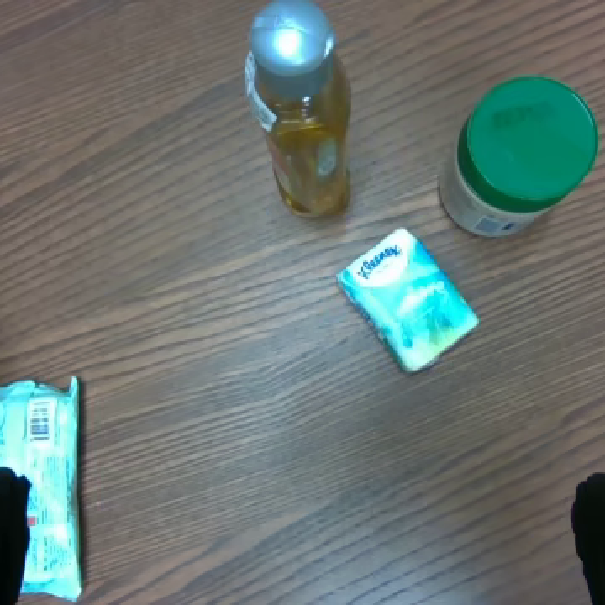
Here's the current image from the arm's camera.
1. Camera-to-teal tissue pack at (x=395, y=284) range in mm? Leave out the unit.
322
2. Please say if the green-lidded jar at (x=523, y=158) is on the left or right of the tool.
right
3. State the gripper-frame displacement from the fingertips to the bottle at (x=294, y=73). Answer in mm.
left: 8; up: 64; forward: 148
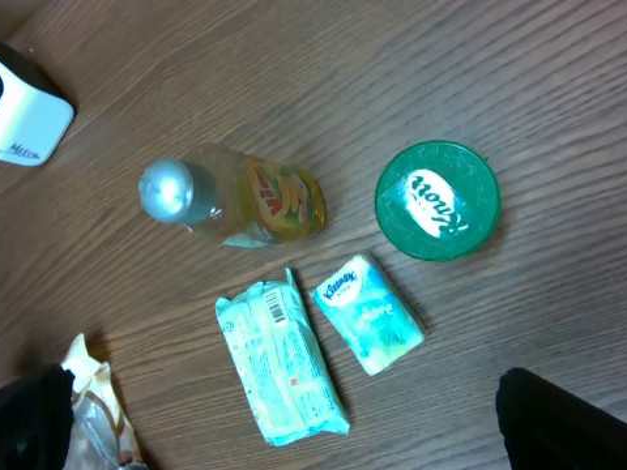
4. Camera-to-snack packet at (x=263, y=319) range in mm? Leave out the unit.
341
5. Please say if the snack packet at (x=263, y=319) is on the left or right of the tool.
left
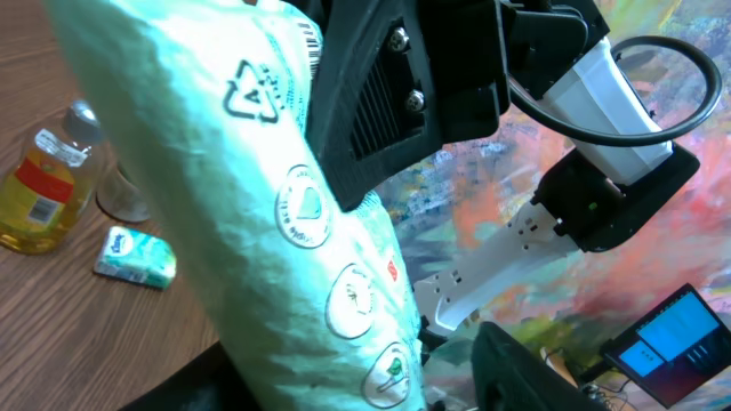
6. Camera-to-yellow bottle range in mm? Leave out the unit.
313
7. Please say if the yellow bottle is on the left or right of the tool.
left
